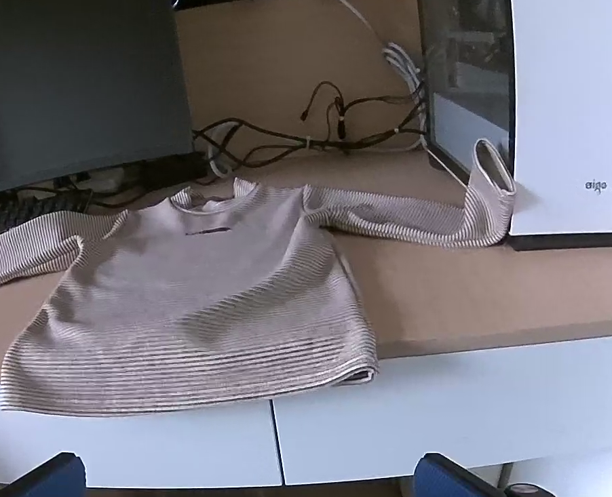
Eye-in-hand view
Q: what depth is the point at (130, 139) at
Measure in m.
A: Around 0.670m.
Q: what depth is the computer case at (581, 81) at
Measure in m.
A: Around 0.439m.
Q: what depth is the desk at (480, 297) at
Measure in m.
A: Around 0.448m.
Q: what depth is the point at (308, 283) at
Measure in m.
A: Around 0.470m.
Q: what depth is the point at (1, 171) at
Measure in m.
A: Around 0.670m.
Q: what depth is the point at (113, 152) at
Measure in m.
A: Around 0.675m.
